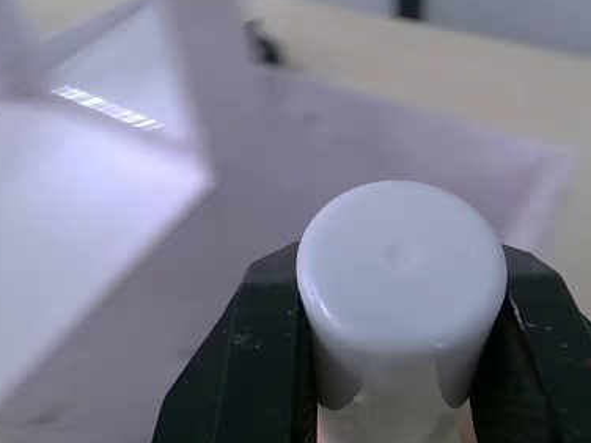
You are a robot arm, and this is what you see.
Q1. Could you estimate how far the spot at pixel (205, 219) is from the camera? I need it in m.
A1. Approximately 0.231 metres.

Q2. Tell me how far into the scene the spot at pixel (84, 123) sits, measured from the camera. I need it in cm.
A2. Approximately 29.5 centimetres.

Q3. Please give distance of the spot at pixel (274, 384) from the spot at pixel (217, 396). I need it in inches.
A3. Approximately 0.2 inches.

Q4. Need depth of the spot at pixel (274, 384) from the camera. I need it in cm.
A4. Approximately 6.3 centimetres.

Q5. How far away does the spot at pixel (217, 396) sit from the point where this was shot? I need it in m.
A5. Approximately 0.063 metres.

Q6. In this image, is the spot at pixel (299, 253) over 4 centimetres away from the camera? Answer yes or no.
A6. Yes.

